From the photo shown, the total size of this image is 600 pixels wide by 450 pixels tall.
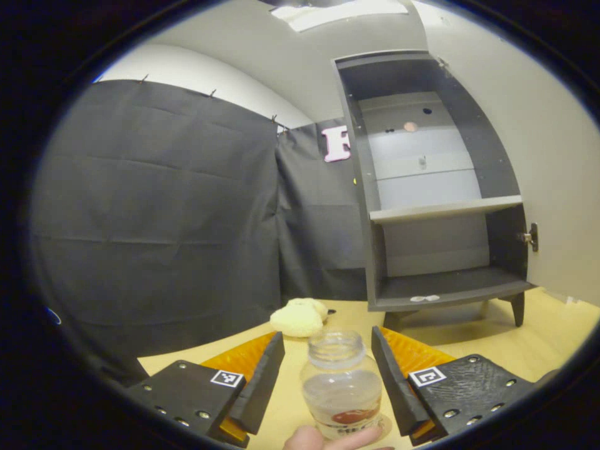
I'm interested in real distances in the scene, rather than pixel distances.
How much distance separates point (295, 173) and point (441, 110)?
102.8cm

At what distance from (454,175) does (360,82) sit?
1.839 ft

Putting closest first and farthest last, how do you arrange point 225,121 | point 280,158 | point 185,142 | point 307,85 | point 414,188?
point 414,188 → point 185,142 → point 225,121 → point 280,158 → point 307,85

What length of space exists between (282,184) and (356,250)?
0.732 m

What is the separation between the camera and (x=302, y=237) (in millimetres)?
1235

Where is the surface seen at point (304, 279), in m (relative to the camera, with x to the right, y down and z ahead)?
(0.021, 0.387, 1.202)

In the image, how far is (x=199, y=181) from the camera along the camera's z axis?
98.0 centimetres

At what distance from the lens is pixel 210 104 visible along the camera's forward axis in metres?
1.092

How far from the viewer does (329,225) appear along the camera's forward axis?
1.162 meters

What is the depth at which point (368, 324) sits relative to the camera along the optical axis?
1.813 ft

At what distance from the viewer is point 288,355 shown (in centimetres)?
40.3

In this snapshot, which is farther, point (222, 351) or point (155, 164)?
point (155, 164)

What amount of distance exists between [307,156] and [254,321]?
1297 millimetres

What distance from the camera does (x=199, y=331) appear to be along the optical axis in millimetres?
792

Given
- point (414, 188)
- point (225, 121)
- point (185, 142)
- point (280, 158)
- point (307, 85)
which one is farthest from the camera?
point (307, 85)

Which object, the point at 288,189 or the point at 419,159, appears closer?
the point at 419,159

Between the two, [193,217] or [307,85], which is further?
[307,85]

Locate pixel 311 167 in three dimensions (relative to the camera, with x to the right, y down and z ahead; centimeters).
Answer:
(7.4, -45.1, 133.6)

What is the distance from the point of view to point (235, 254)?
1.068 m

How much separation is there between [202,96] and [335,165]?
46.02 inches

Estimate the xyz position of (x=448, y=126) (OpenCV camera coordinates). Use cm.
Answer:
(57.0, -45.2, 53.3)

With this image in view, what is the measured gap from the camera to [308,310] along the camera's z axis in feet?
1.813

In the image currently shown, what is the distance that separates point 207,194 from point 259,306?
0.782 meters
